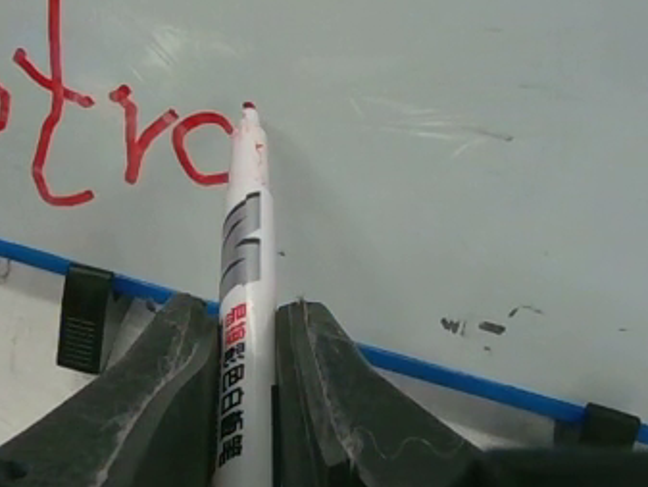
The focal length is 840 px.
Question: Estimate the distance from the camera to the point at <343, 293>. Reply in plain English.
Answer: Its depth is about 22.3 cm.

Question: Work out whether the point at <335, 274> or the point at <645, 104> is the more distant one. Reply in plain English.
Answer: The point at <335, 274>, it's more distant.

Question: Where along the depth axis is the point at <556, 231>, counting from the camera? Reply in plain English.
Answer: It's about 20.1 cm away.

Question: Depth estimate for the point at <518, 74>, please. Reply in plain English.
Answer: 18.6 cm from the camera.

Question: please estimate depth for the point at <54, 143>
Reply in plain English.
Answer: Maybe 22.3 cm.

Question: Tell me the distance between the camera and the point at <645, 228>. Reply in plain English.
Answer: Approximately 19.6 cm.

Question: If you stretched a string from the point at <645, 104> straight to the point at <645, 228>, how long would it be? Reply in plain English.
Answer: roughly 2.9 cm

